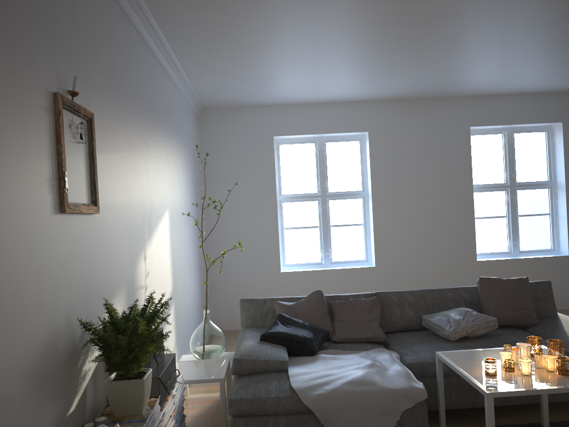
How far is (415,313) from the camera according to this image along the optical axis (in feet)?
12.9

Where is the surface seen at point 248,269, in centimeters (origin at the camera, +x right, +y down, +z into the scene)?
(-46, 61, 620)

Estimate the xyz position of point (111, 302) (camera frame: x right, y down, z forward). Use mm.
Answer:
(-866, 407, 2464)

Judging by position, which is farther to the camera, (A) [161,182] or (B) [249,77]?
(B) [249,77]

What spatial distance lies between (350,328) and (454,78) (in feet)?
10.4

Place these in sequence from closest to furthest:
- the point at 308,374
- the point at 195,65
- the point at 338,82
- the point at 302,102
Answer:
the point at 308,374 → the point at 195,65 → the point at 338,82 → the point at 302,102

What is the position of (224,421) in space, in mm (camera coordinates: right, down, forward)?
(-369, 1234, 3044)

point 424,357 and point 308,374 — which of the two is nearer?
point 308,374

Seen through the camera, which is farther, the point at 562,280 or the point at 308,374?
the point at 562,280

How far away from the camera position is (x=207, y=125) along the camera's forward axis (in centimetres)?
617

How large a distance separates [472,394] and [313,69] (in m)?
3.16

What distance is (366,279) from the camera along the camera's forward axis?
6.25 meters

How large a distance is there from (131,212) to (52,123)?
1.09 meters

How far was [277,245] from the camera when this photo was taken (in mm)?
6211

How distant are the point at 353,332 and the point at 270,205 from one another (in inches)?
110

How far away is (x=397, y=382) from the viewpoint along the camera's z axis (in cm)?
276

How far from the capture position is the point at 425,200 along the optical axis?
627 centimetres

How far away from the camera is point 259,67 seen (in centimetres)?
460

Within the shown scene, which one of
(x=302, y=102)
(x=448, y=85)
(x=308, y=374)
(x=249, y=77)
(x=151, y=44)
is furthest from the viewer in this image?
(x=302, y=102)

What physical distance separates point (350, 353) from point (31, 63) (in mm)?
2544

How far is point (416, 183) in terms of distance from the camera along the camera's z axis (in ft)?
20.6

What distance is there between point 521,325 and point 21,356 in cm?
349

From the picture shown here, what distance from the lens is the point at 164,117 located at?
4044 mm
